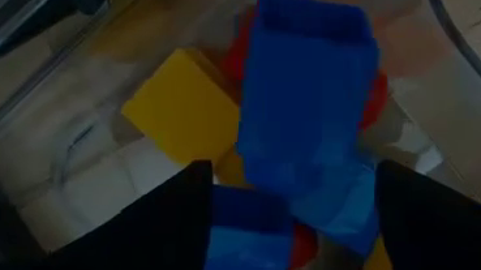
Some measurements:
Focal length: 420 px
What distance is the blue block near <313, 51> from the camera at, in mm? roughly 112 mm
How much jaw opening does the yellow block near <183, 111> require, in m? roughly 0.038 m
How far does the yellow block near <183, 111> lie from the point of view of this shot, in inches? roughly 5.8 in
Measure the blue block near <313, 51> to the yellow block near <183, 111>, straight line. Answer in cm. roughly 5.7 cm
